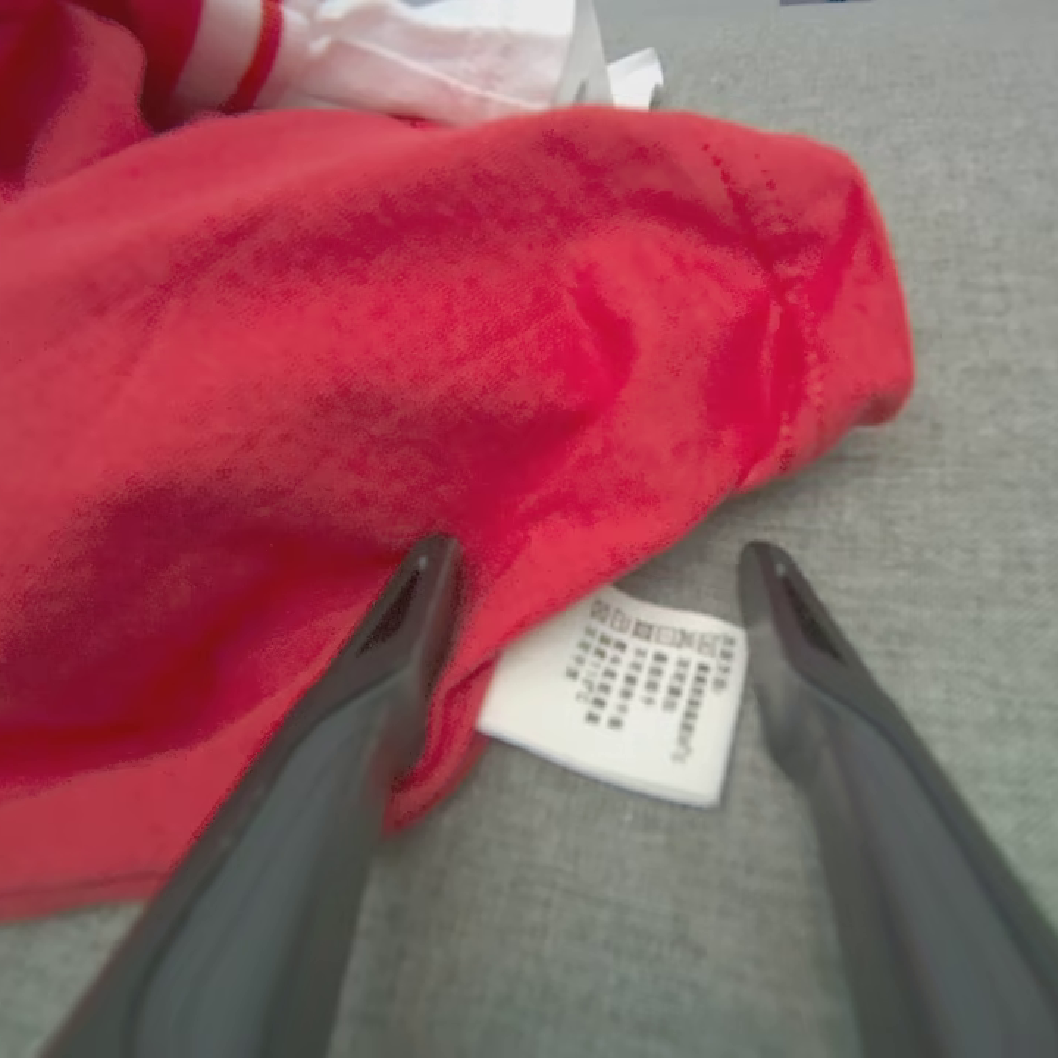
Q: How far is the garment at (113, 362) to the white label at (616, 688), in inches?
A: 2.9in
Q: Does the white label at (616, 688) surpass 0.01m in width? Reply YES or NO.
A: YES
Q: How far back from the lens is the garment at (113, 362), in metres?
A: 0.086m
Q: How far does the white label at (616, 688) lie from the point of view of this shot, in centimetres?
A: 9.0cm
